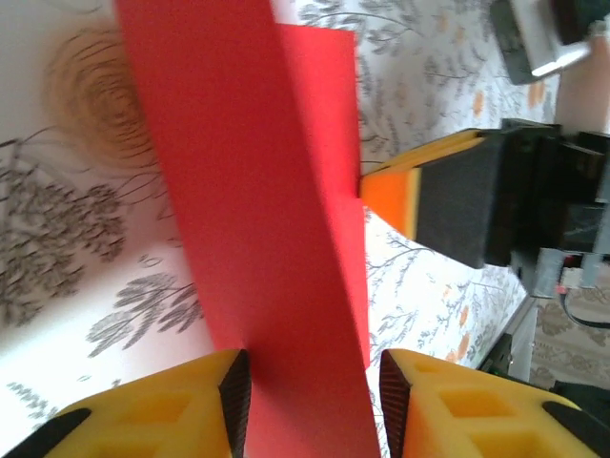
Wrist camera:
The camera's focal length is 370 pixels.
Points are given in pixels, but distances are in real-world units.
| Euclidean the spot at column 111, row 114–the spot at column 45, row 311 | 0.06m |
| the spot at column 402, row 67 depth estimate | 0.22m |
| depth to the spot at column 559, row 214 | 0.14m |
| depth at the spot at column 45, row 311 | 0.10m |
| measured distance the spot at column 86, row 67 to the spot at column 402, row 67 | 0.17m |
| range the spot at column 559, row 214 to the spot at column 83, row 235 | 0.17m |
| deeper object, the spot at column 83, row 235 vs the spot at column 419, row 199 | The spot at column 419, row 199 |
